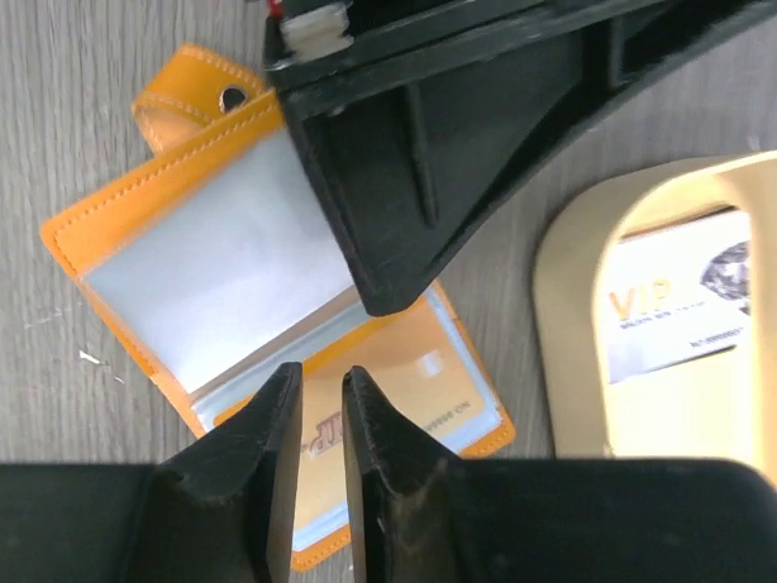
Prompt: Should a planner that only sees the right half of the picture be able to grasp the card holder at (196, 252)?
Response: no

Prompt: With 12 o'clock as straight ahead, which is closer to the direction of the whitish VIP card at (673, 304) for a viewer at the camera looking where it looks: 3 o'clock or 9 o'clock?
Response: 3 o'clock

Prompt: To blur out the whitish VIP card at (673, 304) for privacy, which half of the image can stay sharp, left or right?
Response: left

